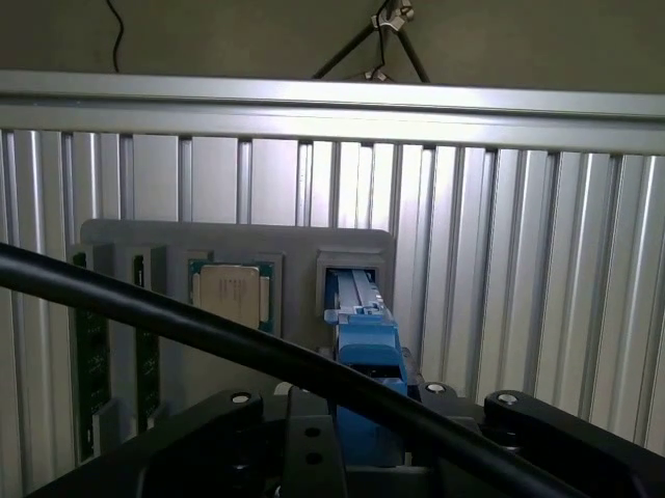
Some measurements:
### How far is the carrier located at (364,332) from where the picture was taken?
Roughly 124 millimeters.

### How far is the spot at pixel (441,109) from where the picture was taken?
Roughly 261 millimeters.

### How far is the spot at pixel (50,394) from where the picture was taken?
Roughly 288 millimeters.

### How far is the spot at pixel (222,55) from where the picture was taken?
Roughly 1075 millimeters.

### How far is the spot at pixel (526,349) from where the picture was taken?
Roughly 276 millimeters.

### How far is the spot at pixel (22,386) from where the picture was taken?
Roughly 289 millimeters.

